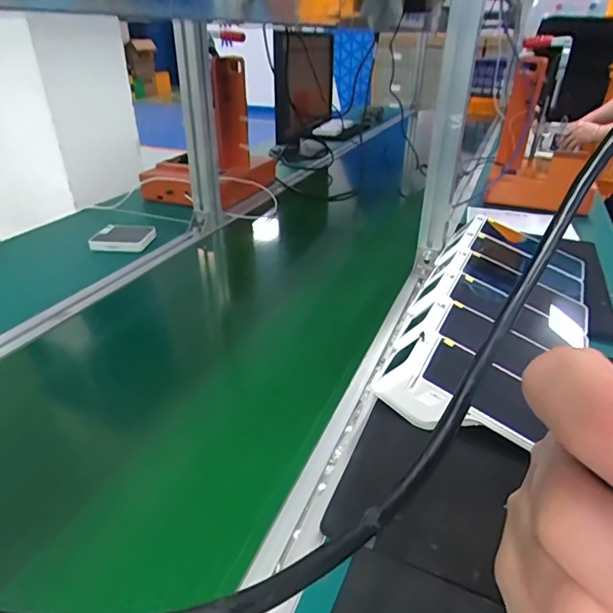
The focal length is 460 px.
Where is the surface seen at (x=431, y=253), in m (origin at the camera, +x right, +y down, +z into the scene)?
(0.202, -0.086, 0.752)

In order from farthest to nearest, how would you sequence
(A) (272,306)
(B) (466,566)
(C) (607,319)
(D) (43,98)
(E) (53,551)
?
(E) (53,551) > (D) (43,98) > (A) (272,306) > (C) (607,319) > (B) (466,566)

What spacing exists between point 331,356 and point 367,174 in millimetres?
603

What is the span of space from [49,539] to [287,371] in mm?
1605

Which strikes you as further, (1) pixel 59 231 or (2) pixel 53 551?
(2) pixel 53 551

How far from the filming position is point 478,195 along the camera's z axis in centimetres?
101.3

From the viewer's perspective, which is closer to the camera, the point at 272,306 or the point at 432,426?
the point at 432,426

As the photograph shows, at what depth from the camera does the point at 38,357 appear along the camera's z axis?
2.14m

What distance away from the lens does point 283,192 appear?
1206 millimetres

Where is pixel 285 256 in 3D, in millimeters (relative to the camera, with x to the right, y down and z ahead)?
(-62, -146, 1348)

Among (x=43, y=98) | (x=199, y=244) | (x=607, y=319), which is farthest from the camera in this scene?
(x=43, y=98)

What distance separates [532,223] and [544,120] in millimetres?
263

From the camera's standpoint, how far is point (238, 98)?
3.311ft

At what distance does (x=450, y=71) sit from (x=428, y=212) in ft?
0.66

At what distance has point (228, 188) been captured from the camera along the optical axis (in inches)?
40.52

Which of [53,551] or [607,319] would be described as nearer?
[607,319]

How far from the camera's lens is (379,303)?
1.45 metres

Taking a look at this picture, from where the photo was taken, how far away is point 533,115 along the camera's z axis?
1.04 metres

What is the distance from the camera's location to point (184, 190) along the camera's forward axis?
1.02m

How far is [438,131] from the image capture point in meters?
0.67

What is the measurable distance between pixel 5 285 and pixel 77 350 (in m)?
1.23

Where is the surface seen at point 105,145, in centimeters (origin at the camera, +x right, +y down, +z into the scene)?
(-78.7, -63.1, 181.8)

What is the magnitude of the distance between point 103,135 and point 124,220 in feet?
3.20
